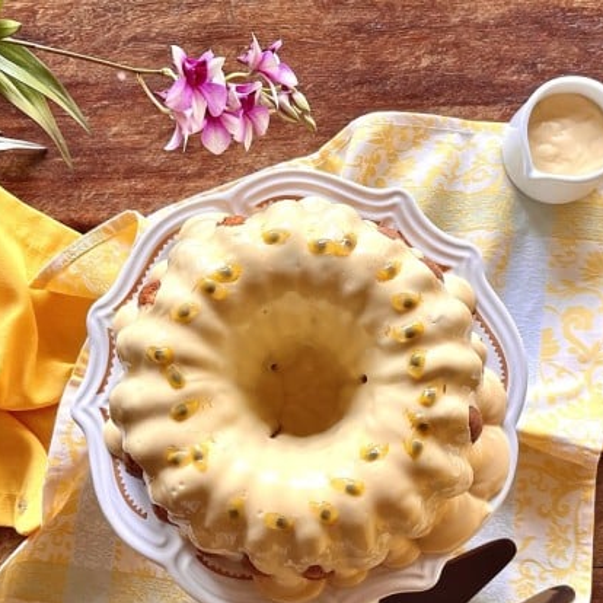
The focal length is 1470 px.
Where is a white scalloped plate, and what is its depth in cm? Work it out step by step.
Location: (107, 373)
Edges: (163, 565), (404, 194)
Span in the image = √((404 − 163)² + (565 − 194)²) = 442 px
Actual span ≈ 28.4 cm
Depth = focal length × actual span / span in the image = 1470 × 28.4 / 442 = 94.5 cm
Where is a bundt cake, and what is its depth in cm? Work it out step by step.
Location: (306, 395)
Edges: (149, 270), (472, 532)
Span in the image = √((472 − 149)² + (532 − 270)²) = 416 px
Actual span ≈ 24.5 cm
Depth = focal length × actual span / span in the image = 1470 × 24.5 / 416 = 86.6 cm
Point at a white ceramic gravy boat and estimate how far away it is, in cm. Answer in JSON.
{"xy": [583, 181], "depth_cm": 102.8}
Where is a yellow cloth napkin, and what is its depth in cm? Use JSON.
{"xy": [548, 498], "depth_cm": 107.5}
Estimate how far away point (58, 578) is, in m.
1.071
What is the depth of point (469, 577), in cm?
104.8
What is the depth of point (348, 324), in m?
0.876
